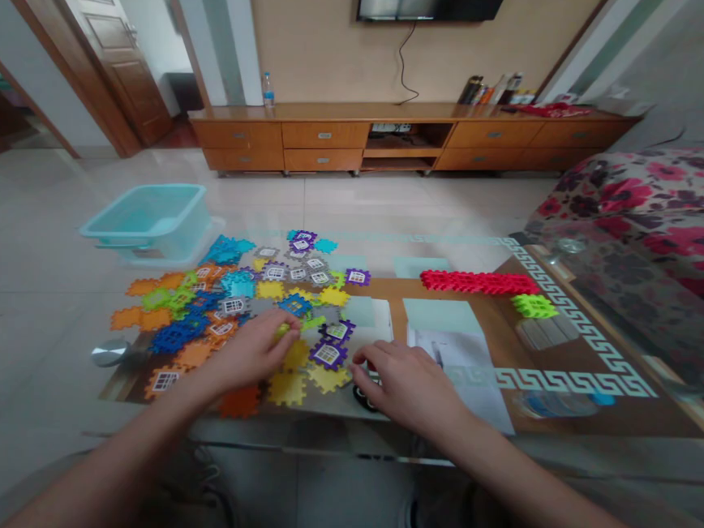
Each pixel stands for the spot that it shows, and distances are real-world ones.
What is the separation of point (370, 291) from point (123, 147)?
2.483m

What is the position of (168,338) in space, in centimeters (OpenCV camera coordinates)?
(-30.5, 16.4, 37.8)

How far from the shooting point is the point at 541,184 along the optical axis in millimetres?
2024

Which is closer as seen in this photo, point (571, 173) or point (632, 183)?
point (632, 183)

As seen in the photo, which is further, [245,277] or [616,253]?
[616,253]

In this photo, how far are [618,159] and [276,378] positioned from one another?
4.254 feet

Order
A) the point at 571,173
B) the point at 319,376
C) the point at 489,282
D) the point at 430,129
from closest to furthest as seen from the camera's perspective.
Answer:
the point at 319,376, the point at 489,282, the point at 571,173, the point at 430,129

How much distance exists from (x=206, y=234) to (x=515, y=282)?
0.683 meters

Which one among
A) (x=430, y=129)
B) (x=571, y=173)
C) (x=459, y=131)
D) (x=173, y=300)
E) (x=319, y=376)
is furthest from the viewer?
(x=430, y=129)

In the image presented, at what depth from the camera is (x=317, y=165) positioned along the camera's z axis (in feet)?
5.313

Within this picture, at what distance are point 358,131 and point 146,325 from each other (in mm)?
1632

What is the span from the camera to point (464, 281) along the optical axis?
0.550m

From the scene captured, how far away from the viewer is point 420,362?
311mm

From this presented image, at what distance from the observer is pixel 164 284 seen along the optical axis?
0.452m

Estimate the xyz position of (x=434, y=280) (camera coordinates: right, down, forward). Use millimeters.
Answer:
(157, 42, 542)

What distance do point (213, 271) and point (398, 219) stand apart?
1259 millimetres

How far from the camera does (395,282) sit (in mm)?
1158

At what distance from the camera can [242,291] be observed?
452 mm

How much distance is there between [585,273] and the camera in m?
1.100

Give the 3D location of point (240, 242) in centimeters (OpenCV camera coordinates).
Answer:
(-27.4, -6.9, 57.4)

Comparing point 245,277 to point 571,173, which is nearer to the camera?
point 245,277

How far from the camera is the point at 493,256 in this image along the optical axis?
1.408m

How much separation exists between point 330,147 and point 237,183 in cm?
83.1
